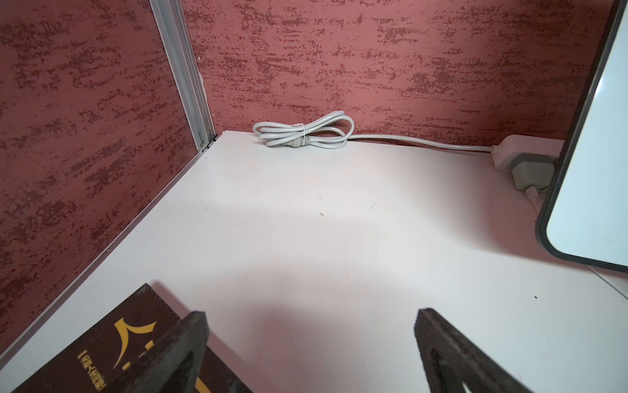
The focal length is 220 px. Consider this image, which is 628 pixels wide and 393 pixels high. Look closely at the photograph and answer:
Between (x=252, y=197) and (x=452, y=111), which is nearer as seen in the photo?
(x=252, y=197)

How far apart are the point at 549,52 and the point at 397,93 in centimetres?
21.4

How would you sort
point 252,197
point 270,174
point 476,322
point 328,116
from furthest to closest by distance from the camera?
point 328,116, point 270,174, point 252,197, point 476,322

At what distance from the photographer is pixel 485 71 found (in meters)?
0.351

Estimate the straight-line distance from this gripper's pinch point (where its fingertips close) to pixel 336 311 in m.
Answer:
0.118

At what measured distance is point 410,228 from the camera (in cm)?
27.5

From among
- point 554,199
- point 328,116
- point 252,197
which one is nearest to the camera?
point 554,199

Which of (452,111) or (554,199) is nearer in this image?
(554,199)

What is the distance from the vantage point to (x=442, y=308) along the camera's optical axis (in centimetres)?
20.5

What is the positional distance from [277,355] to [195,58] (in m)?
0.459

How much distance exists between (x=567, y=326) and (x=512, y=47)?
35.0 centimetres

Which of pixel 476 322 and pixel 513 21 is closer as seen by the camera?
pixel 476 322

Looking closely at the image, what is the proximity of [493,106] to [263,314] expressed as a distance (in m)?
0.467

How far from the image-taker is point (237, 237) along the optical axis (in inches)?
10.16

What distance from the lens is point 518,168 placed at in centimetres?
32.9

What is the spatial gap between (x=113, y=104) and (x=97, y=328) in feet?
0.851

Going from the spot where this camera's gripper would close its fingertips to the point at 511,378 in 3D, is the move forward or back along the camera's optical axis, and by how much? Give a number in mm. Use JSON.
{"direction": "back", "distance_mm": 36}

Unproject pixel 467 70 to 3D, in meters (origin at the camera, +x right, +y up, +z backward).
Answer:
(0.250, 0.187, -0.353)

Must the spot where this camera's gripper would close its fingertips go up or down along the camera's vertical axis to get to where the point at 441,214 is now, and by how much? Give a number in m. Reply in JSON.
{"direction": "up", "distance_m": 0.026}

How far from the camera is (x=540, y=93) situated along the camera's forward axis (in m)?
0.356

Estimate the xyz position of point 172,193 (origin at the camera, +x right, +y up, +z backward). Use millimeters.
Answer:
(-197, 2, -312)

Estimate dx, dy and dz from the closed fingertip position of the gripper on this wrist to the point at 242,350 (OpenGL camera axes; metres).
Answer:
(-0.056, -0.067, -0.081)

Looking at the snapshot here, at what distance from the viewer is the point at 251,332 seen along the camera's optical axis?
0.187m

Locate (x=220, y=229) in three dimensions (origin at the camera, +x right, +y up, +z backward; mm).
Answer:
(-111, -39, -267)

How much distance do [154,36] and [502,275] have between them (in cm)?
55.5

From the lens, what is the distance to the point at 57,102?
232 mm

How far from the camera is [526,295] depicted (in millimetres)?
215
